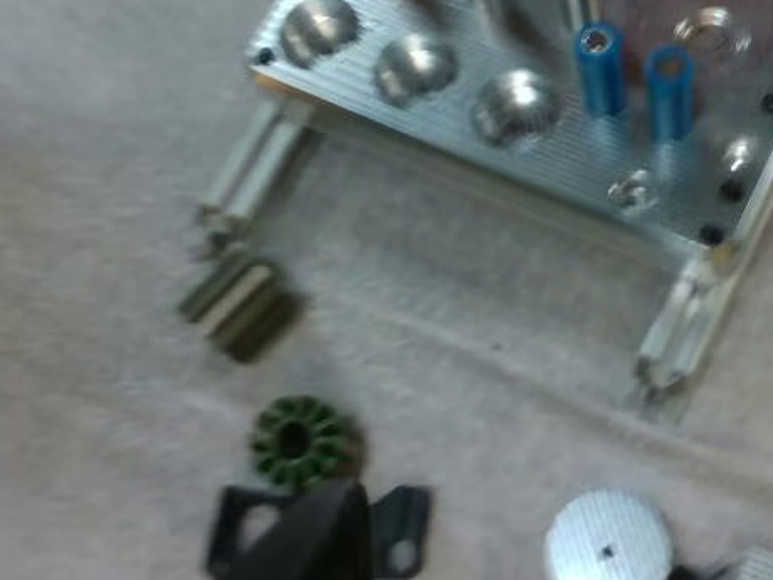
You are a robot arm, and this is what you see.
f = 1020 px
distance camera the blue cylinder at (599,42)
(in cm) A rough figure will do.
42 cm
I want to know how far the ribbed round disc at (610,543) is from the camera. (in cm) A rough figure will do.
41 cm
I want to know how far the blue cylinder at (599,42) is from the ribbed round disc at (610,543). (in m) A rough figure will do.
0.20 m
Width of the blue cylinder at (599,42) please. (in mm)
17 mm
